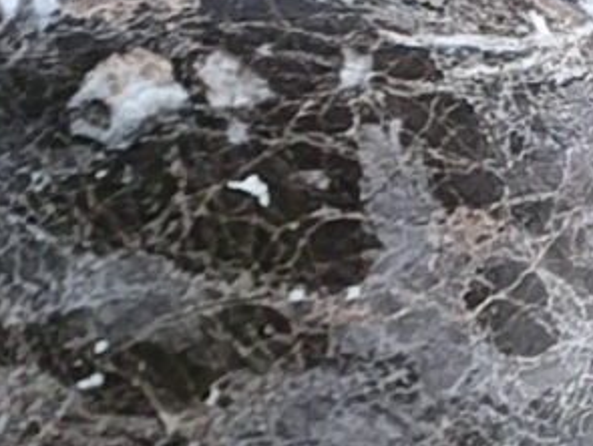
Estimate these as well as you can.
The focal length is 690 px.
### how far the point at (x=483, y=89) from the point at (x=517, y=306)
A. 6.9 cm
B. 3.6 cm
B

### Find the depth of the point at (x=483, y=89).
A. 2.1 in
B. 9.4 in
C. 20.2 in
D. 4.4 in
D

